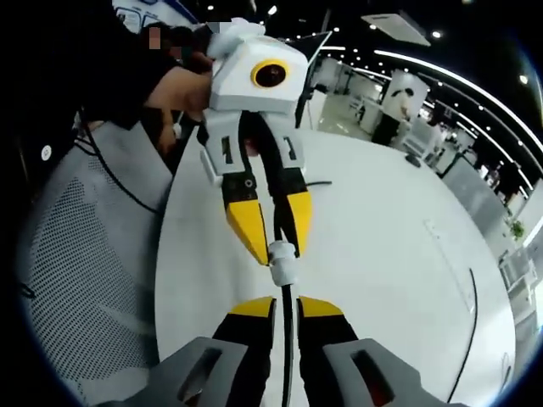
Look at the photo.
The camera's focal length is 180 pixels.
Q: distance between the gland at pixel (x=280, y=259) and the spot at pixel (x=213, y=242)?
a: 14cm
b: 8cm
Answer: a: 14cm
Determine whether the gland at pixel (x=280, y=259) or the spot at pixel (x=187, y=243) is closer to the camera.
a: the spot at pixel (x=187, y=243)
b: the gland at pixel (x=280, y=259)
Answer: b: the gland at pixel (x=280, y=259)
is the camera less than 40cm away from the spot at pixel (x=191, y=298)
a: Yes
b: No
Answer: a: Yes
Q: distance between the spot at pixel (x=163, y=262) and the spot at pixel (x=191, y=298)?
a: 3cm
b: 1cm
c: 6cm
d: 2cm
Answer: c: 6cm
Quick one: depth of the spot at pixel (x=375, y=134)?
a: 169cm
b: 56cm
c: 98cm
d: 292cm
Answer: d: 292cm
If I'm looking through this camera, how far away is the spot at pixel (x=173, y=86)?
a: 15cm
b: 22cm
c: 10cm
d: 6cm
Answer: a: 15cm
